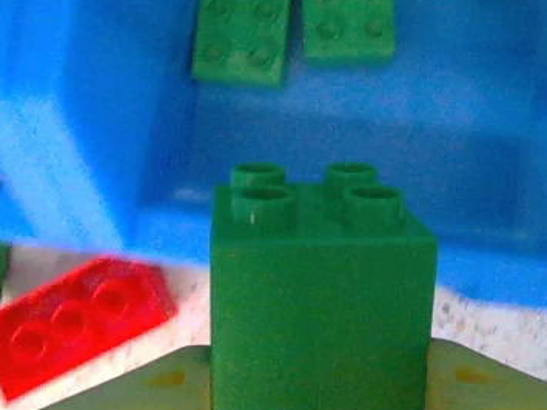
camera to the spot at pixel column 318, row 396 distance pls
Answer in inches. The depth is 3.3 in.
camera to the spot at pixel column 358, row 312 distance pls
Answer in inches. The depth is 3.2 in.
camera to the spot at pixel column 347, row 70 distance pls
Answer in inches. The depth is 8.8 in.
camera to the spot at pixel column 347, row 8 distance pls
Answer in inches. The depth is 8.0 in.
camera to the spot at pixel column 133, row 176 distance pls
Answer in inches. The depth is 6.8 in.
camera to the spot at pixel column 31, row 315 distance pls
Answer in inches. The depth is 8.6 in.
